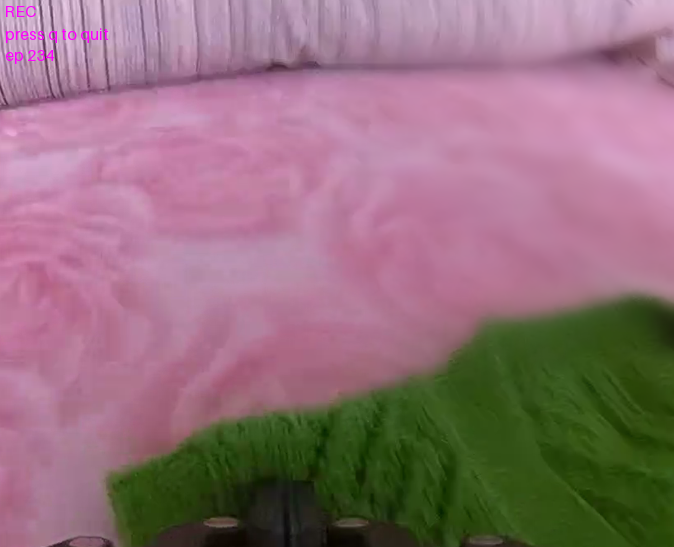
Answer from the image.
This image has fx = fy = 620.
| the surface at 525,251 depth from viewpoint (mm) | 273 |
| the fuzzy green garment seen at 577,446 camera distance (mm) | 174 |
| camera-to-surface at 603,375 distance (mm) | 200 |
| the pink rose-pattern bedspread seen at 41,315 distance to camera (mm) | 205 |
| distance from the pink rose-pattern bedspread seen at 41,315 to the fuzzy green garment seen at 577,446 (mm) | 188 |
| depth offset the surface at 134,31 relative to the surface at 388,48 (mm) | -81 |
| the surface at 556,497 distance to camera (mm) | 153 |
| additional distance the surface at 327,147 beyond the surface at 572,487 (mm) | 175 |
